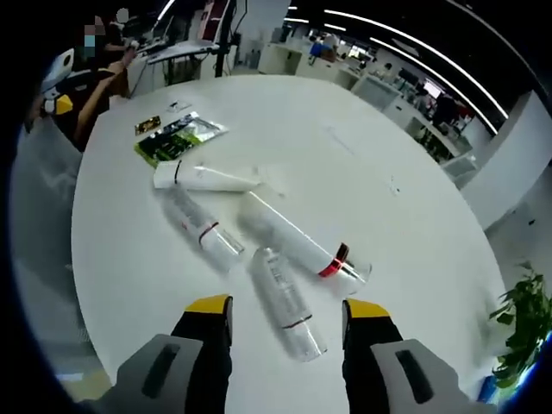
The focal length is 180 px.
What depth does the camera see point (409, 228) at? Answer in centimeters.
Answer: 30.4 cm
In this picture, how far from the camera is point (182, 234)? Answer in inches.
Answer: 7.5 in
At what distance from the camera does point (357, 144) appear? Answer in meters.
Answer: 0.424 m
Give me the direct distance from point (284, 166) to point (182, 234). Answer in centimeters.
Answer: 19.0 cm
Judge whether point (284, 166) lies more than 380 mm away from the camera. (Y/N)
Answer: N
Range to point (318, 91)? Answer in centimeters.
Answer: 63.4 cm
